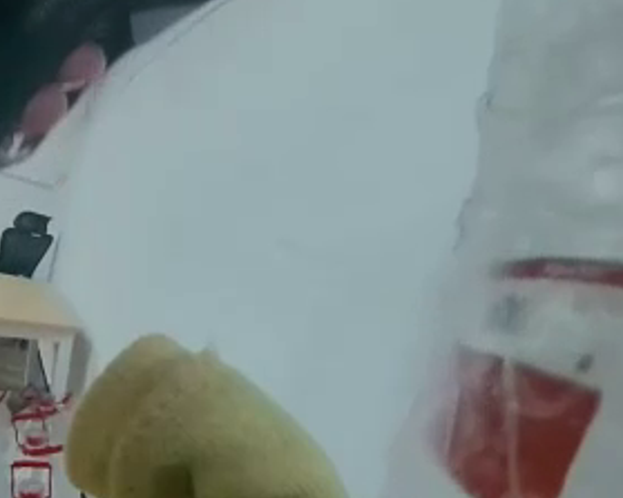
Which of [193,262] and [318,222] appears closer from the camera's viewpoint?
[318,222]

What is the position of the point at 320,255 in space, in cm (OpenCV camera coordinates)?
(1.3, 0.9, 48.4)

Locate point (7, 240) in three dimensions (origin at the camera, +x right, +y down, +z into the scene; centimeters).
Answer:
(-213.1, -20.6, 199.9)

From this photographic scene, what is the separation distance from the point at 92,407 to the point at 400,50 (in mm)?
610

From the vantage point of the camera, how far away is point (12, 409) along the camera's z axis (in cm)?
78.4

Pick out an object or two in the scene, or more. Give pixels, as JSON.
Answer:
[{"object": "red label", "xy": [534, 396]}]

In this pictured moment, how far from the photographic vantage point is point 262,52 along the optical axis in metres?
0.843

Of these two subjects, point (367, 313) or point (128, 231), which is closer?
point (367, 313)

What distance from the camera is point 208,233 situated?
719 mm

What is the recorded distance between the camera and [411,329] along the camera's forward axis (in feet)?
1.147

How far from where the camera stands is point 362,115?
52.8cm

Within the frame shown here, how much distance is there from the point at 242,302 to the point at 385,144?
33.5cm

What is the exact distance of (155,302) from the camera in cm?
80.8

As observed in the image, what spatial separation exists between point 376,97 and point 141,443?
55.3 cm

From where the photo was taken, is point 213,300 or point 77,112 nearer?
point 213,300

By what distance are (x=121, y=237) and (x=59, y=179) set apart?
2.650 m

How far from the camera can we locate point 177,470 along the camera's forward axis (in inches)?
2.71

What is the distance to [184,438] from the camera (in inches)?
2.70
